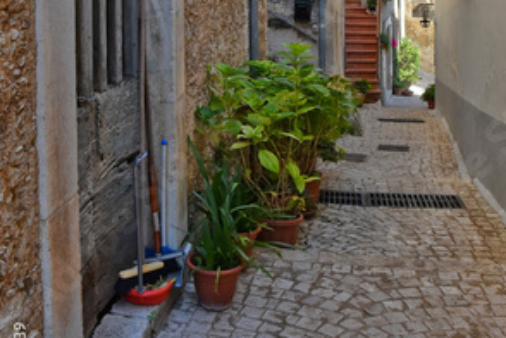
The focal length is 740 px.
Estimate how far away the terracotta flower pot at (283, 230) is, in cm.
487.1
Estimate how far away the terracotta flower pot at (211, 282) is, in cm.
383.0
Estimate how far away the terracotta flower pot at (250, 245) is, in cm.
435.9
